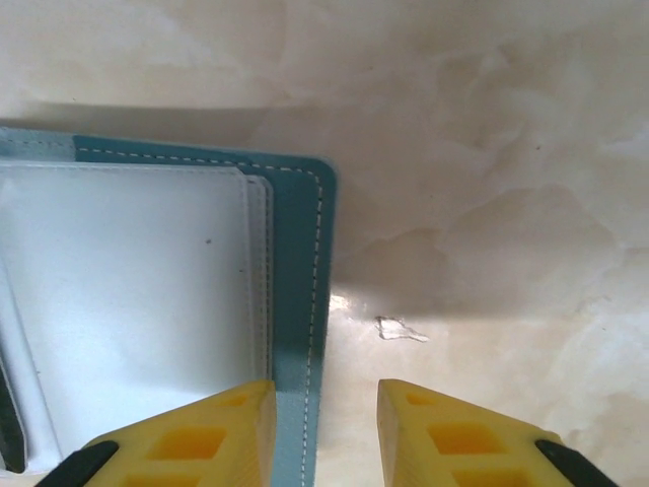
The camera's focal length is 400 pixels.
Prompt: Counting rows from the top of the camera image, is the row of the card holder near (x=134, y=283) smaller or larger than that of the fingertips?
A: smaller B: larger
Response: A: smaller

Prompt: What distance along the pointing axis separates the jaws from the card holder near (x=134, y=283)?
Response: 1.9 centimeters

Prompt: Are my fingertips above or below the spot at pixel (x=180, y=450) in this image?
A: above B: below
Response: A: above

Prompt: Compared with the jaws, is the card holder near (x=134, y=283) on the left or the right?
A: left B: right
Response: A: left

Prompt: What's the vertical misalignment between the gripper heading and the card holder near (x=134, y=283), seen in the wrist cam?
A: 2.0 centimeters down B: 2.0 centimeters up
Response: B: 2.0 centimeters up

